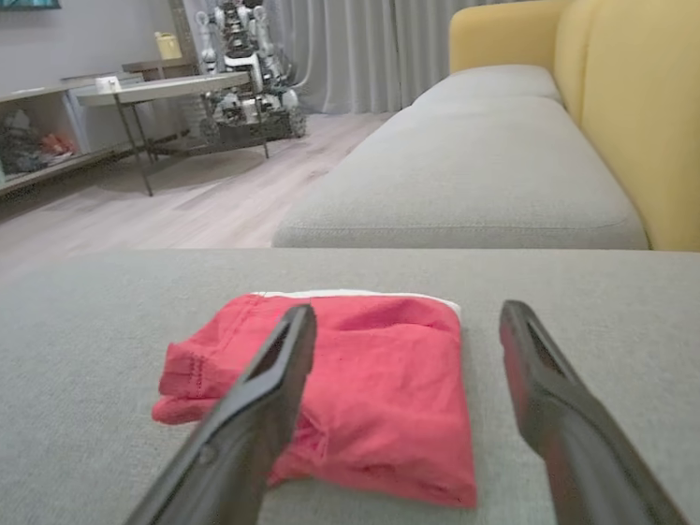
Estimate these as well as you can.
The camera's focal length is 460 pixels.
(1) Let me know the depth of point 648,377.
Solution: 10.1 inches
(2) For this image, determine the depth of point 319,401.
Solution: 8.1 inches
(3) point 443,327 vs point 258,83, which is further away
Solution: point 258,83
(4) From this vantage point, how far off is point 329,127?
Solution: 138.9 inches
